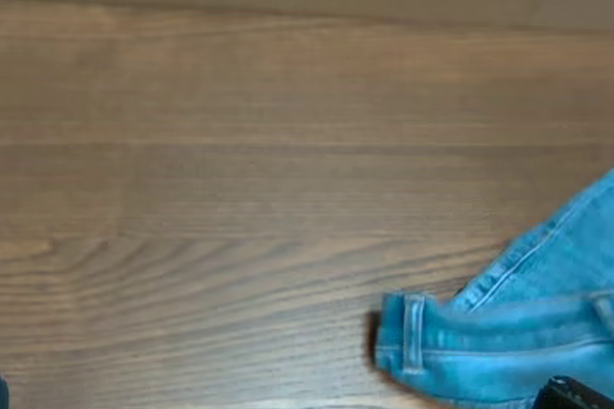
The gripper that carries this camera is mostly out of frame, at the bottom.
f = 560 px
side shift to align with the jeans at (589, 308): right: 22.5 centimeters
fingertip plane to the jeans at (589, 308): 25.0 centimeters
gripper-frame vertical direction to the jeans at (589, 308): down
